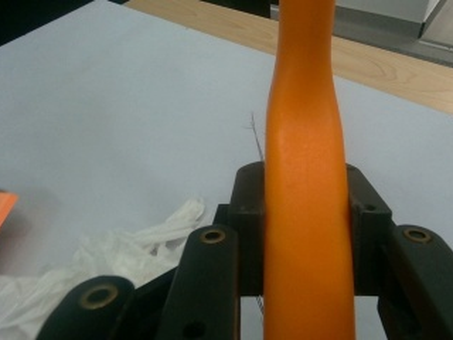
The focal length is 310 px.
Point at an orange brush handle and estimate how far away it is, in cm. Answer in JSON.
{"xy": [309, 286], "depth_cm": 7.4}
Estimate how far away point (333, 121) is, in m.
0.093
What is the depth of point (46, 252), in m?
0.207
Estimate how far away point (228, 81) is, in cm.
30.8
